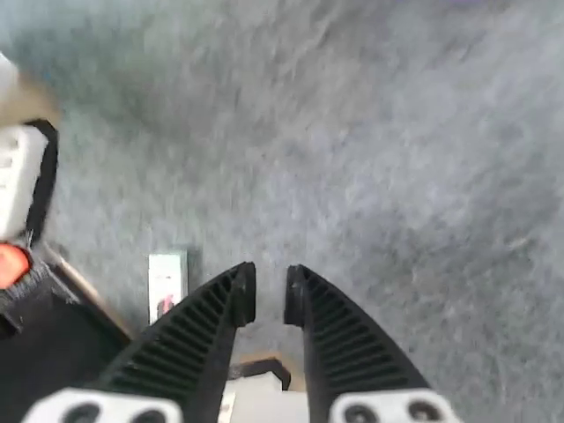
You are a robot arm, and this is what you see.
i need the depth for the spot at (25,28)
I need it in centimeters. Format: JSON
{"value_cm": 19.5}
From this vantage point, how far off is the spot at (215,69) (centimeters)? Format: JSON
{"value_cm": 19.8}
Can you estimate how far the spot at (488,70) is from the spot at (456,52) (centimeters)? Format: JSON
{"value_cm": 1.9}
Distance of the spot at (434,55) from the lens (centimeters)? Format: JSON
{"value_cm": 19.8}
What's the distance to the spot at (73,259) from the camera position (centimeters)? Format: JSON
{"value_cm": 20.6}
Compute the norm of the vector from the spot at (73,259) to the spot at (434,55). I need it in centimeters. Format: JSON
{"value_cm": 21.0}
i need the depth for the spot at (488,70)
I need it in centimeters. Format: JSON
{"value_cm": 19.9}
